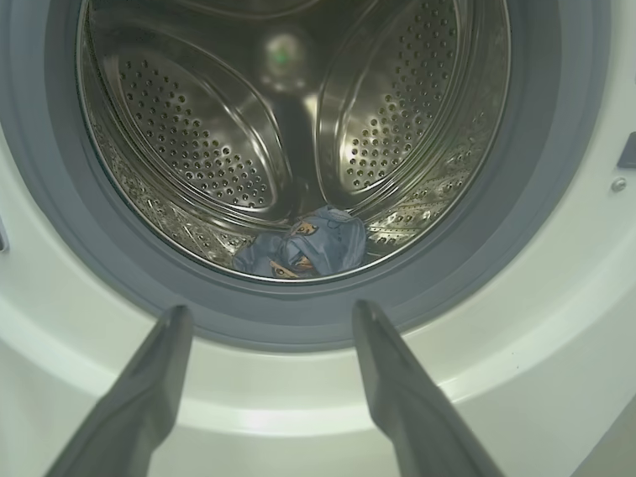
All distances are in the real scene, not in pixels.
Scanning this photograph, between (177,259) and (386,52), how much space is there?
0.396 metres

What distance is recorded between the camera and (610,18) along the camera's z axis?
0.227 meters

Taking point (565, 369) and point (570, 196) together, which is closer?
point (570, 196)

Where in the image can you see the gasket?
[55, 187]

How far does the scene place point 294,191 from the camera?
0.628 meters

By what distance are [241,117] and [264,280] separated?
294 mm

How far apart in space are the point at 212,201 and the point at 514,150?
1.466ft

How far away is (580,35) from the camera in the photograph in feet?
0.738

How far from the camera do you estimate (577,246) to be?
292 millimetres

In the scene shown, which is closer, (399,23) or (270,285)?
(270,285)

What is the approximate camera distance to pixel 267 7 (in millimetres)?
501

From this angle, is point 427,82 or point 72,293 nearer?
point 72,293

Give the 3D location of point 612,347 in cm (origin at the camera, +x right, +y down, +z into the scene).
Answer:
(22.3, 8.3, 31.9)

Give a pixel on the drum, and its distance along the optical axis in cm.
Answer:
(216, 131), 57.6 cm

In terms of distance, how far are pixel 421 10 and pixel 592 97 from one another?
0.352 m

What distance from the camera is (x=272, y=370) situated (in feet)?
1.066

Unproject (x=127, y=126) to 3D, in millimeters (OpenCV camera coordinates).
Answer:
(-261, -153, 556)

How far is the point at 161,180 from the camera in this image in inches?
23.61

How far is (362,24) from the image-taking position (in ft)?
1.736
